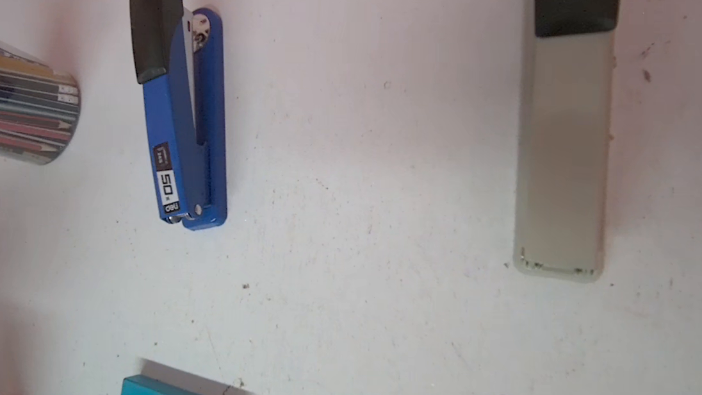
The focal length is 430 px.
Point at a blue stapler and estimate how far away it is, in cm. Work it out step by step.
Pixel: (184, 108)
Endpoints: (144, 105), (223, 100)
Apparent size = sqrt((223 - 144)**2 + (105 - 100)**2) = 79 px
Physical size ~ 5.5 cm
Distance from the camera = focal length * physical size / apparent size = 430 * 5.5 / 79 = 29.9 cm
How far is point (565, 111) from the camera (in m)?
0.169
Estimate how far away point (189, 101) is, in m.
0.285
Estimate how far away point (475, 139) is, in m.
0.225
